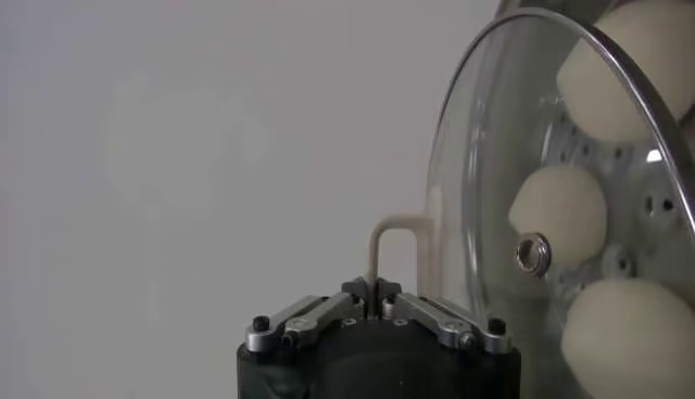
Q1. Point 73,155 closer than 120 centimeters to the lens? True or false?
A1. True

Q2. How far away from the viewer does point 214,357 sit, in cm?
A2. 48.7 centimeters

Q3. Give me the direct distance from point 214,357 to point 73,155. (in cm)
A3. 34.7 centimeters

Q4. From the camera, how far is point 275,287, in cm?
A4. 48.6 centimeters

